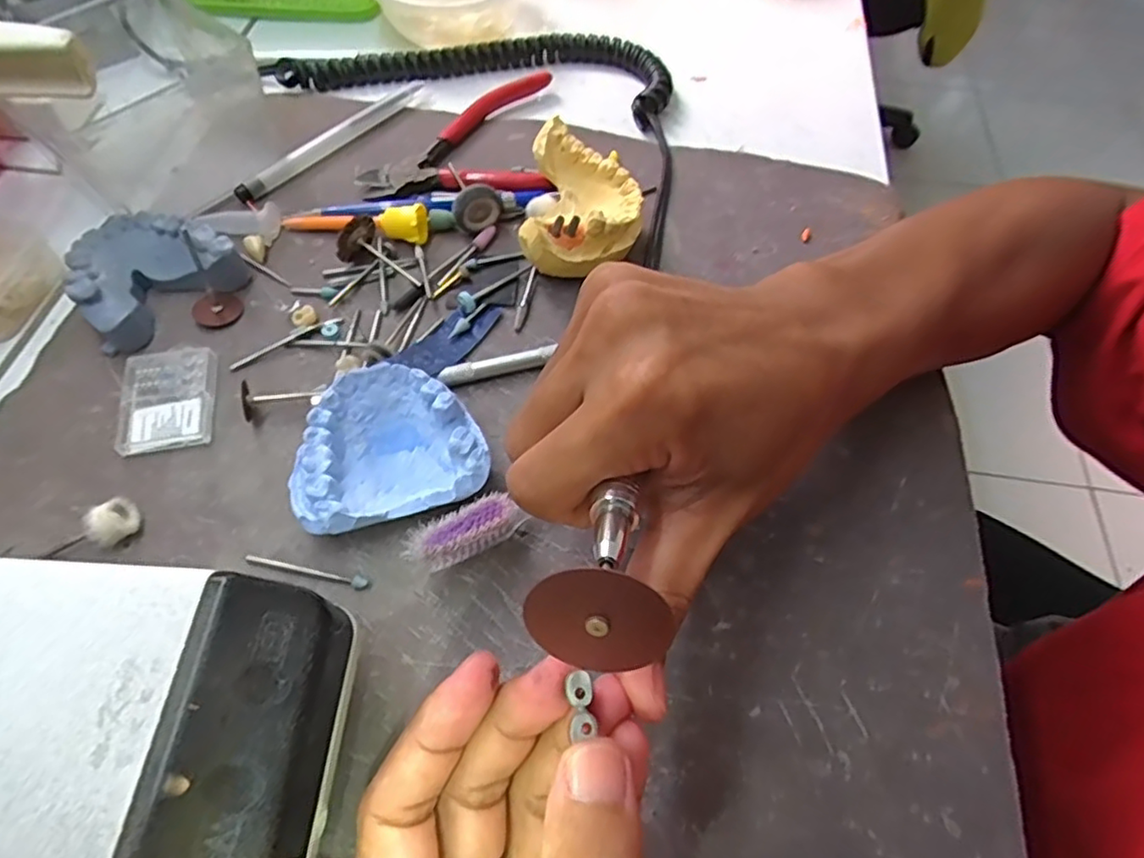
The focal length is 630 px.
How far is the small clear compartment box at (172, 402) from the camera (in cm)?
26.4
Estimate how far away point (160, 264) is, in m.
0.27
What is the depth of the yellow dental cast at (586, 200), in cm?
30.1
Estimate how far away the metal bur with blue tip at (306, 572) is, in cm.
23.0
